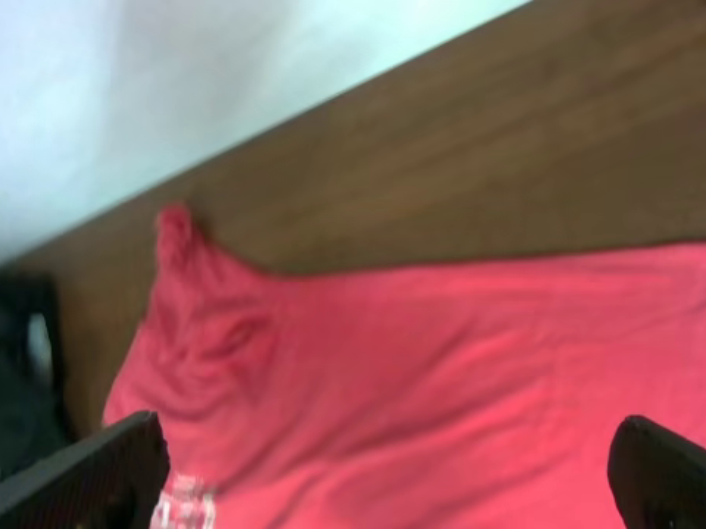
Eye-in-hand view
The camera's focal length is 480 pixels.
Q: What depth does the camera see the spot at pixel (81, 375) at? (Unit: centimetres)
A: 67.7 centimetres
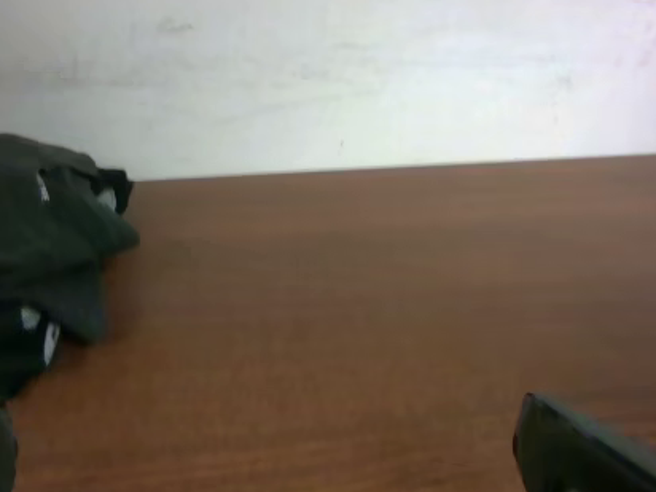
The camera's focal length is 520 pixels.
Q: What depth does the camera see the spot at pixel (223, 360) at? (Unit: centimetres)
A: 34.7 centimetres
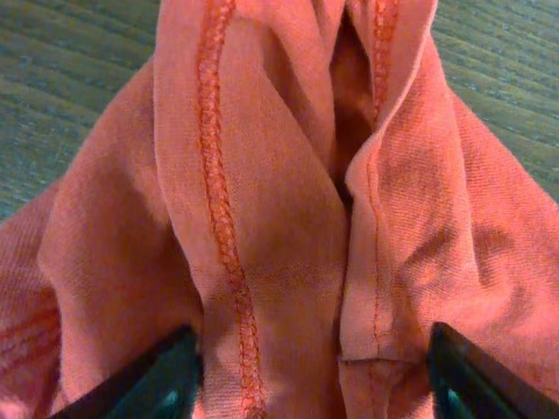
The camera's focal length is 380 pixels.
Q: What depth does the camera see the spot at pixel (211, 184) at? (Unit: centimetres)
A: 8.2 centimetres
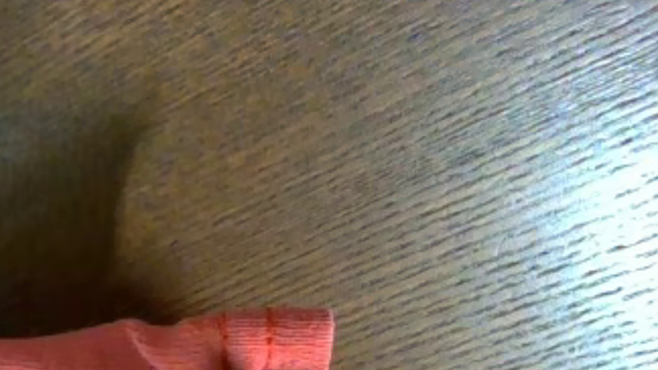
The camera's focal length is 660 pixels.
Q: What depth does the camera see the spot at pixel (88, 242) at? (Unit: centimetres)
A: 12.4 centimetres
